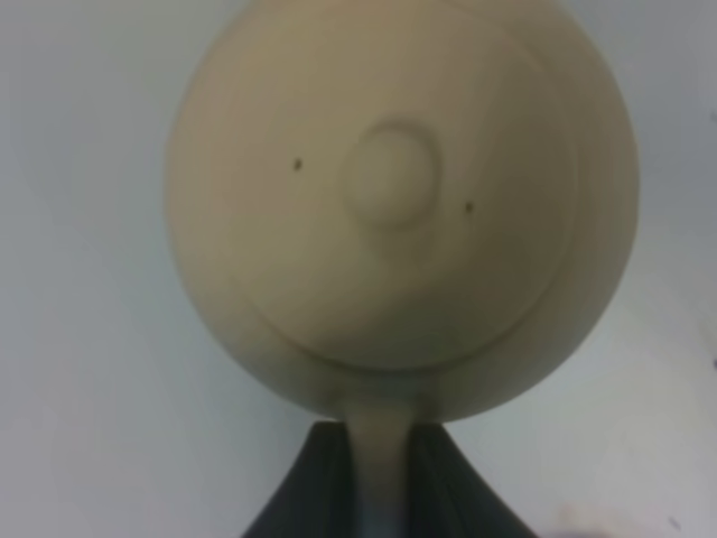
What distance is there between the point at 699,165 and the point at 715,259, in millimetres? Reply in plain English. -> From the point at 699,165 to the point at 715,259 it is 32mm.
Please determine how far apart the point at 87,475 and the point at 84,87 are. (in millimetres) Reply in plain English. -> The distance separating the point at 87,475 and the point at 84,87 is roughly 199mm.
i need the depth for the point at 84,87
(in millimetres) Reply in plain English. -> From the lens, the point at 84,87 is about 320mm away.
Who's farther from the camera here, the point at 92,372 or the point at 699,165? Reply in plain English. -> Between the point at 92,372 and the point at 699,165, the object deeper in the scene is the point at 92,372.
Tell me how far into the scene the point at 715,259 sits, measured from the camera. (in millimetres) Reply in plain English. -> The depth at the point at 715,259 is 229mm.
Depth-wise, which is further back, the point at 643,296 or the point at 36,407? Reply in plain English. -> Of the point at 643,296 and the point at 36,407, the one sitting further away is the point at 36,407.
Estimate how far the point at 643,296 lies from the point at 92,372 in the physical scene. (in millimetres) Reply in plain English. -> The segment joining the point at 92,372 and the point at 643,296 has a length of 264mm.
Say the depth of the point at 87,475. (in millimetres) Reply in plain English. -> The distance between the lens and the point at 87,475 is 364mm.
